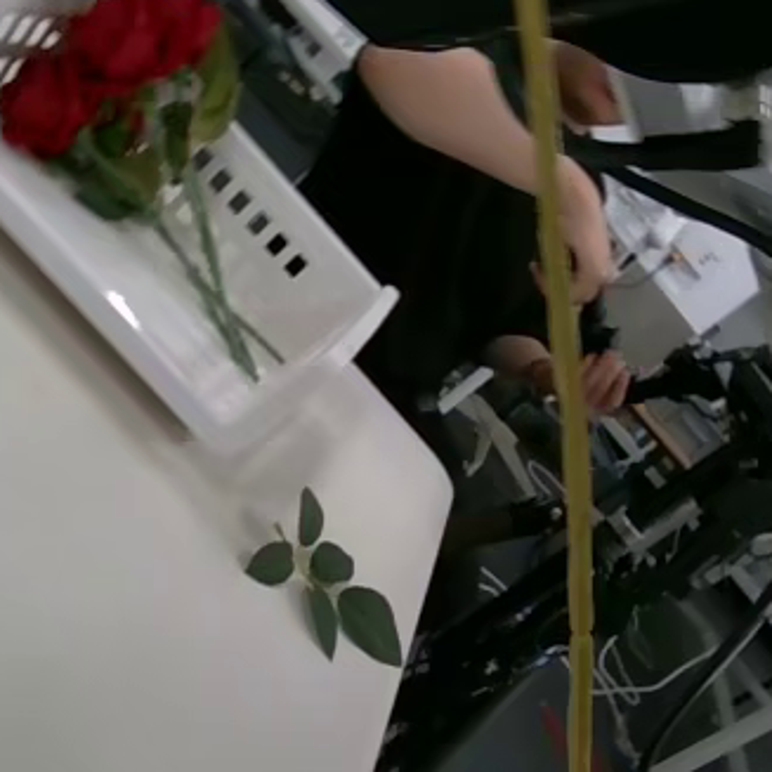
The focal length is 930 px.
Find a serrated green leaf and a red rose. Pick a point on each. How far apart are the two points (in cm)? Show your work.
Serrated green leaf: pixel (369, 622), depth ≈ 64.7 cm
Red rose: pixel (145, 34), depth ≈ 67.6 cm
Offset across the image ≈ 45.5 cm
Depth offset = 67.6 - 64.7 = 2.9 cm
Distance = √(offset across the image² + depth offset²) = √(45.5² + 2.9²) = 45.6 cm
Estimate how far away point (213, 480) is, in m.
0.63
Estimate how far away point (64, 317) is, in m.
0.62
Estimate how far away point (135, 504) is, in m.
0.55
